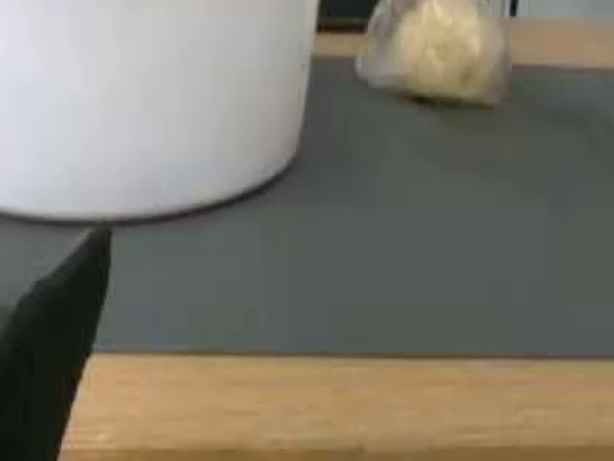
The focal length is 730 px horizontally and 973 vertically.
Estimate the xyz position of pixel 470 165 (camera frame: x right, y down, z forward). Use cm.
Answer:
(9.1, -2.7, 40.7)

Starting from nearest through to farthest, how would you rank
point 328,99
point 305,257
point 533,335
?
1. point 533,335
2. point 305,257
3. point 328,99

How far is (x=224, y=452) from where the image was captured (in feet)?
0.724

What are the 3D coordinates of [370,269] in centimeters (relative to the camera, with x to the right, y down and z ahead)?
(2.6, 1.2, 30.6)

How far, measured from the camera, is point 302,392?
23.8 centimetres

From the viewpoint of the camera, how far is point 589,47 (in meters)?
0.697

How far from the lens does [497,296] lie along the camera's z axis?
290 millimetres

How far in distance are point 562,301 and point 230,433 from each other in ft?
0.470

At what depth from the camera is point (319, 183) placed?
0.378 m

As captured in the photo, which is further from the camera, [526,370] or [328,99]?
[328,99]

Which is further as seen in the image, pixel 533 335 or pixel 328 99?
pixel 328 99

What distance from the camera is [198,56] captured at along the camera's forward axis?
1.012 ft

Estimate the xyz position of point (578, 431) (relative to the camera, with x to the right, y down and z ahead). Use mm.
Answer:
(86, 47, 226)

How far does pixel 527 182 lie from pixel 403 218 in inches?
3.49

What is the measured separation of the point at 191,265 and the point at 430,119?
0.227m

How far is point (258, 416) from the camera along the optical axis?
228 mm

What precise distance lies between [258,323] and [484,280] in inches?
3.83

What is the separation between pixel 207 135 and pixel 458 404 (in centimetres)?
14.9

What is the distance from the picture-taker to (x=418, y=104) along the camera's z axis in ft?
1.655

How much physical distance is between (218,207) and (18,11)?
0.356ft

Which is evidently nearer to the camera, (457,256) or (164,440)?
(164,440)

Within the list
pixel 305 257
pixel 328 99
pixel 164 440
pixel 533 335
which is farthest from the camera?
pixel 328 99

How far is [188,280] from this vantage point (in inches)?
11.55
